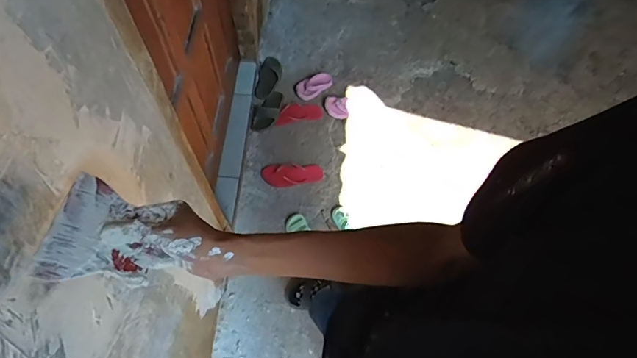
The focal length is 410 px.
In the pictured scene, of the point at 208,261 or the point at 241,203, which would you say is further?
the point at 241,203

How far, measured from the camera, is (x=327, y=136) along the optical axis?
1.815 meters

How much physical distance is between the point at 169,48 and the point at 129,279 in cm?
74.7

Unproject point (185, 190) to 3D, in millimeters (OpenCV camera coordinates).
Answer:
(-302, 27, 917)

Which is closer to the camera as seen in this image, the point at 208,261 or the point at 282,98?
the point at 208,261

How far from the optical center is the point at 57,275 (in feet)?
1.247

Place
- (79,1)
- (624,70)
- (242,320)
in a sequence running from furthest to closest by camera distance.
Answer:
(624,70), (242,320), (79,1)

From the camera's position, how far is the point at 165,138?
75.5cm

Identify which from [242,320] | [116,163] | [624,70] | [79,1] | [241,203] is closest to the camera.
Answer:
[79,1]

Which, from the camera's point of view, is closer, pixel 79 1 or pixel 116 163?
pixel 79 1

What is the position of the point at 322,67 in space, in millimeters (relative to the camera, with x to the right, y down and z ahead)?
(18, -539, 1992)

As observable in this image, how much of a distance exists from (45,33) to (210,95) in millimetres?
1066

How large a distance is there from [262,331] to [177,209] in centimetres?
111.9

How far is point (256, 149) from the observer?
67.79 inches

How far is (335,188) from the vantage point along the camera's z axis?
171.3 cm

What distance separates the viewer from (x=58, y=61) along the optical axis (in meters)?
0.420

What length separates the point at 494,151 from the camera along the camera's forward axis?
1.914 meters

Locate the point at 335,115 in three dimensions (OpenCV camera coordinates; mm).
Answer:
(72, -286, 1836)

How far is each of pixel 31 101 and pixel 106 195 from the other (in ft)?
0.391

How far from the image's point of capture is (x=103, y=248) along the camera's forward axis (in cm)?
41.2

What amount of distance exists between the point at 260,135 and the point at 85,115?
126.9 centimetres

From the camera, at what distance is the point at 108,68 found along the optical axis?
0.527m

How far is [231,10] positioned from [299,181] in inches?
28.39
